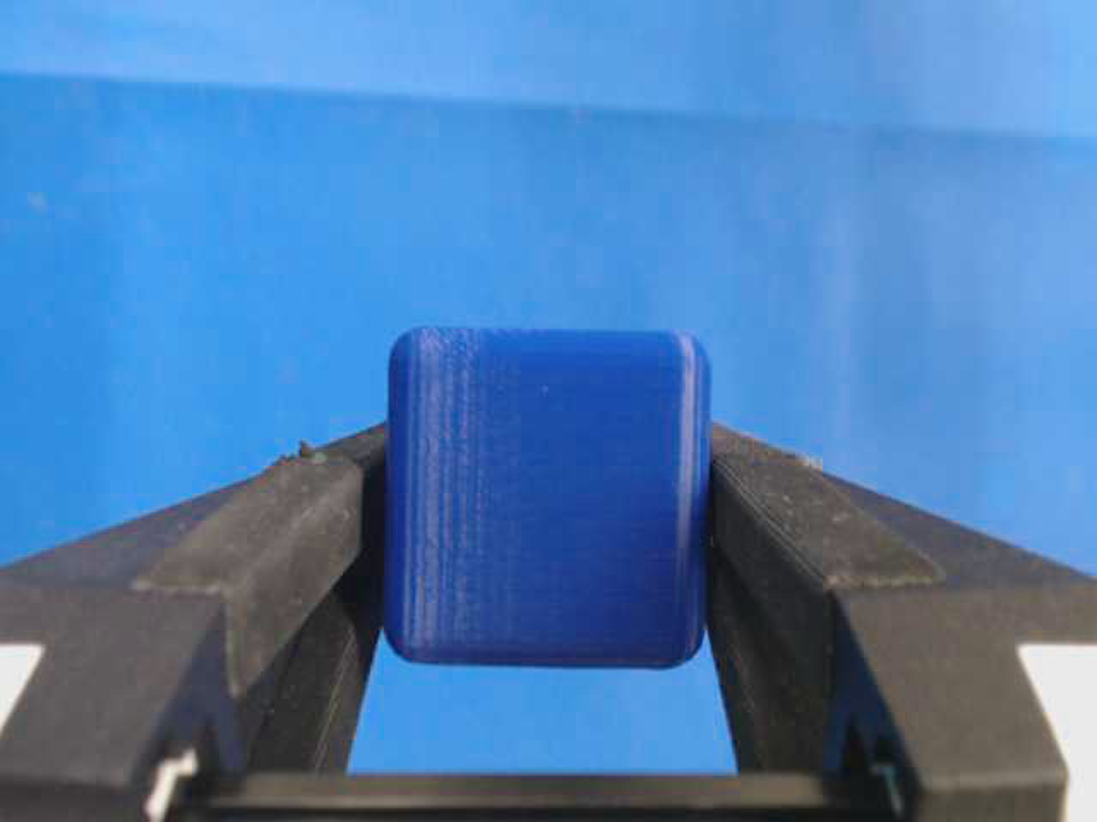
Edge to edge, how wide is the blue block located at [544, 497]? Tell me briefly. To grasp the blue block located at [544, 497], the gripper must open about 38 millimeters.
